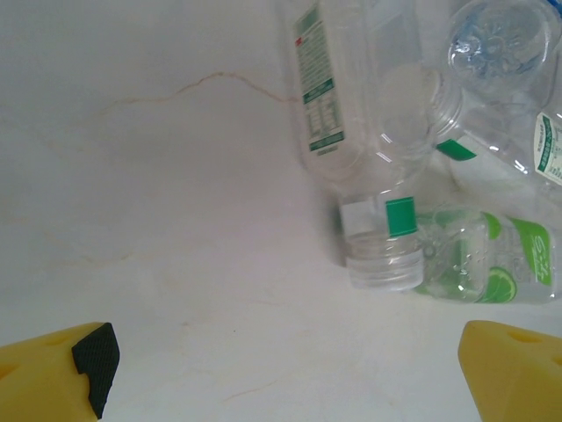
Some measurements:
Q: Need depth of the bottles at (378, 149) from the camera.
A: About 16.4 centimetres.
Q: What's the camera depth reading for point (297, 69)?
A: About 18.7 centimetres.
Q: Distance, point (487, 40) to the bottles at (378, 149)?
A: About 14.3 centimetres.
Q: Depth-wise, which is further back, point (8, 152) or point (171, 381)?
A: Point (171, 381).
